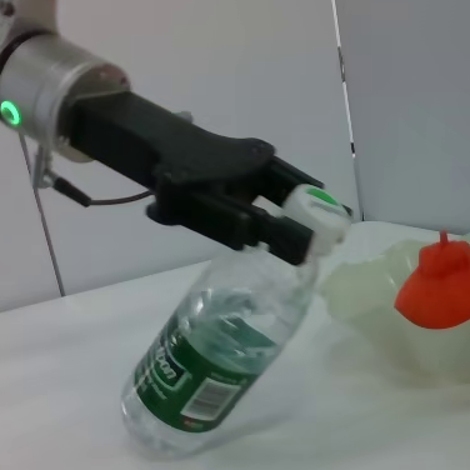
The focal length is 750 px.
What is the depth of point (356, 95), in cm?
98.4
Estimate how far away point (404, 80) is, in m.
0.89
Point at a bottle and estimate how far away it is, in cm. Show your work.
Location: (244, 310)
Edges: (193, 287), (278, 355)
Size in the image = √((278 - 193)² + (355 - 287)²) = 109 px
Physical size ≈ 5.9 cm
Distance from the camera = focal length · physical size / size in the image = 750 · 5.9 / 109 = 40.6 cm
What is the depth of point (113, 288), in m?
0.88
